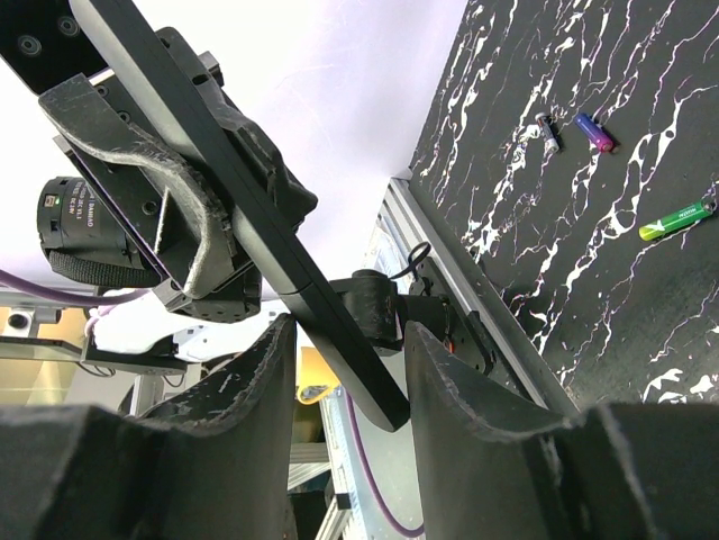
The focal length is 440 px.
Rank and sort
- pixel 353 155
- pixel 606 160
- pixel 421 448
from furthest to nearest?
pixel 353 155
pixel 606 160
pixel 421 448

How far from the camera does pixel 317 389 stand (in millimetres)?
864

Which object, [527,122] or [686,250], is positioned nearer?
[686,250]

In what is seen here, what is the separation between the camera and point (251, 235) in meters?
0.121

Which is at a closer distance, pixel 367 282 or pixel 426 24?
pixel 367 282

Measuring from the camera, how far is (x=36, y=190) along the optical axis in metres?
0.630

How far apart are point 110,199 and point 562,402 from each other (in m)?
0.358

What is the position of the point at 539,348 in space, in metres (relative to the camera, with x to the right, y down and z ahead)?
(0.158, 0.066, 0.393)

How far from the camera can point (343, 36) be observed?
59.1 centimetres

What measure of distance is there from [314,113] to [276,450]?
2.057 feet

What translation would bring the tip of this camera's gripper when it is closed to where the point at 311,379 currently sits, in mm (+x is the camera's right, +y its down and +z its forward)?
(-96, 177, 674)

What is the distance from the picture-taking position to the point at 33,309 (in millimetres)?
735

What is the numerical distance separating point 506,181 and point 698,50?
19.5cm

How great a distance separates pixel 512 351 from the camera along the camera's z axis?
43.6 centimetres

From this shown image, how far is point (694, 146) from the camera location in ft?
0.918

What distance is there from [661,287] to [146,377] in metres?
0.650

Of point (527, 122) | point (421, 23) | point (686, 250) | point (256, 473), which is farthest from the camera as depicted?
point (421, 23)

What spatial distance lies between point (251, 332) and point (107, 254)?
0.264m

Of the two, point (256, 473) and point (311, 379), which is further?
point (311, 379)

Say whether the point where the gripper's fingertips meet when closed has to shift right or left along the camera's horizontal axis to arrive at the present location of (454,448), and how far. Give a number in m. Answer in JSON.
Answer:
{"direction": "right", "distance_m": 0.017}

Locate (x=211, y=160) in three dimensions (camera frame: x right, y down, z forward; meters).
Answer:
(-0.039, -0.029, 0.112)

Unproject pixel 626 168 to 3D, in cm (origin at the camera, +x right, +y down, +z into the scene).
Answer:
(19.6, -8.0, 32.6)

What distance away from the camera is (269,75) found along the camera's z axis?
606mm

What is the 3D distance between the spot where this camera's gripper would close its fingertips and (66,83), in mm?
151

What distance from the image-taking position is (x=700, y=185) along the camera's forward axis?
27.4 cm

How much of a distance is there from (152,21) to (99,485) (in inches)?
25.39

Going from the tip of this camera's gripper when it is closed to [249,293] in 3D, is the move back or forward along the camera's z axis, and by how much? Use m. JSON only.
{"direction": "forward", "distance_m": 0.168}
